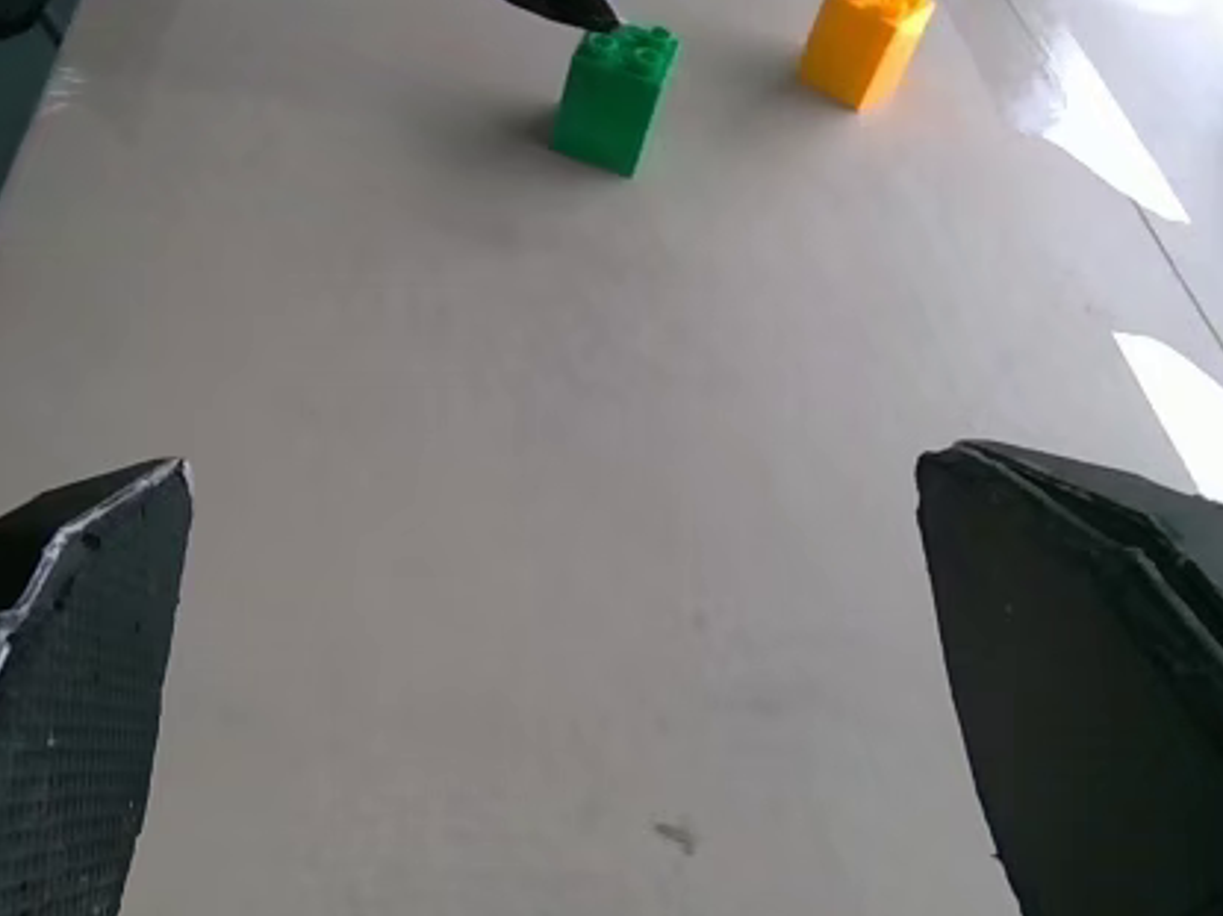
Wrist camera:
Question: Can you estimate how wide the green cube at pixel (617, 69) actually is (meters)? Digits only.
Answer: 0.031

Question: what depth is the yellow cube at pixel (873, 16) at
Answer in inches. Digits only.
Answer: 16.7

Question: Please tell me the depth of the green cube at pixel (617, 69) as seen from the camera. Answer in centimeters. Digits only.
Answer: 37.0

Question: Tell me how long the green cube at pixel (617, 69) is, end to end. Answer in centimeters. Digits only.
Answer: 4.6

